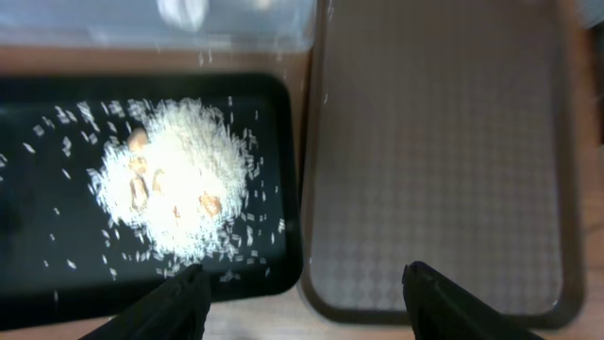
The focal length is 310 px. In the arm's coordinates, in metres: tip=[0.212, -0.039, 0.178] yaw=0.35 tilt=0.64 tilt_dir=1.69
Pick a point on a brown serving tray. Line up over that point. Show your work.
Brown serving tray: at (434, 142)
Where the gripper would land: (267, 240)
Offset right in the picture ~ 0.173 m
Offset up in the picture ~ 0.102 m
Picture right, in the arm's axes = (cos(yaw), sin(yaw)) = (cos(0.35), sin(0.35)) = (0.939, 0.343)
Picture up, in the arm's axes = (-sin(yaw), cos(yaw)) = (-0.343, 0.939)
Move = offset right * picture right + offset up * picture up = 0.173 * (0.939, 0.343) + 0.102 * (-0.343, 0.939) = (0.127, 0.155) m
New position = tip + move = (0.212, -0.039) + (0.127, 0.155) = (0.339, 0.116) m
Length of the move = sqrt(0.127**2 + 0.155**2) = 0.200 m
Lined up to begin with (within 0.02 m)? 0.200 >= 0.02, so no
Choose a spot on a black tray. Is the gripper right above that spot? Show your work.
Black tray: at (29, 217)
Where the gripper would land: (267, 240)
Offset right in the picture ~ -0.198 m
Offset up in the picture ~ 0.018 m
Picture right, in the arm's axes = (cos(yaw), sin(yaw)) = (cos(0.35), sin(0.35)) = (0.939, 0.343)
Picture up, in the arm's axes = (-sin(yaw), cos(yaw)) = (-0.343, 0.939)
Move = offset right * picture right + offset up * picture up = -0.198 * (0.939, 0.343) + 0.018 * (-0.343, 0.939) = (-0.192, -0.051) m
New position = tip + move = (0.212, -0.039) + (-0.192, -0.051) = (0.020, -0.090) m
Length of the move = sqrt((-0.192)**2 + (-0.051)**2) = 0.199 m
Lined up (within 0.02 m)? 0.199 >= 0.02, so no
